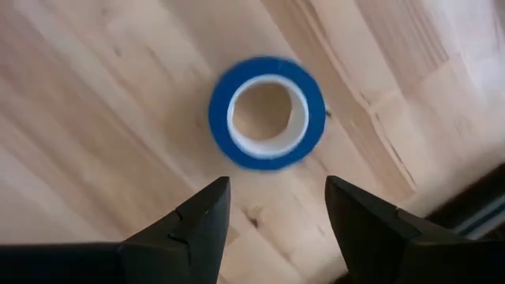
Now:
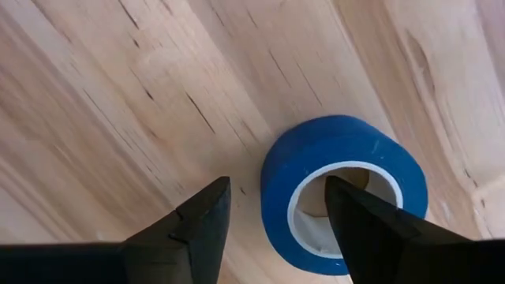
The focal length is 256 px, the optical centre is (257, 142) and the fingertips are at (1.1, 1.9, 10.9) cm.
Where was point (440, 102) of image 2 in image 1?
[331, 39]
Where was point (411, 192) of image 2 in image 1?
[311, 100]
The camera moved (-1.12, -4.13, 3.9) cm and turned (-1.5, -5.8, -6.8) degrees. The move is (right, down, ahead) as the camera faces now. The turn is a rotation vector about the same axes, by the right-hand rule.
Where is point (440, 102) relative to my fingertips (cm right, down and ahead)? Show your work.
Match in image 1: (331, 39)
Lens distortion: small
Corrected for the turn = (331, 39) rotated by (1.5, 5.8, 6.8) degrees = (374, 39)
Disparity in x = 374 - 440 = -66 px
Pixels from centre = 374 - 257 = 117 px
Depth = (focal length * move right - pixels from centre * move ahead) / disparity = (256 * (-1.12) - 117 * 3.9) / (-66) = (-286.72 - 456.3) / (-66) = -743.02 / (-66) = 11.3 cm
Right of the camera = (x - centre x) * depth / focal length = (440 - 257) * 11.3 / 256 = 8.1 cm
Down from the camera = (y - centre y) * depth / focal length = (102 - 142) * 11.3 / 256 = -1.8 cm
Offset = (right, down, depth) - fingertips = (8.1, -1.8, 11.3) - (1.1, 1.9, 10.9) = (7.0, -3.7, 0.4) cm
Would the fingertips close on that exact spot? no
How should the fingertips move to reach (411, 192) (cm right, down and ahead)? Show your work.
Match in image 1: (311, 100)
Lens distortion: small
Corrected for the turn = (311, 100) rotated by (1.5, 5.8, 6.8) degrees = (344, 100)
Disparity in y = 100 - 192 = -92 px
Pixels from centre = 100 - 142 = -42 px
Depth = (focal length * move down - pixels from centre * move ahead) / disparity = (256 * (-4.13) - (-42) * 3.9) / (-92) = (-1057.28 - (-163.8)) / (-92) = -893.48 / (-92) = 9.7 cm
Right of the camera = (x - centre x) * depth / focal length = (411 - 257) * 9.7 / 256 = 5.8 cm
Down from the camera = (y - centre y) * depth / focal length = (192 - 142) * 9.7 / 256 = 1.9 cm
Offset = (right, down, depth) - fingertips = (5.8, 1.9, 9.7) - (1.1, 1.9, 10.9) = (4.7, 0.0, -1.2) cm
Would the fingertips close on that exact spot? maybe
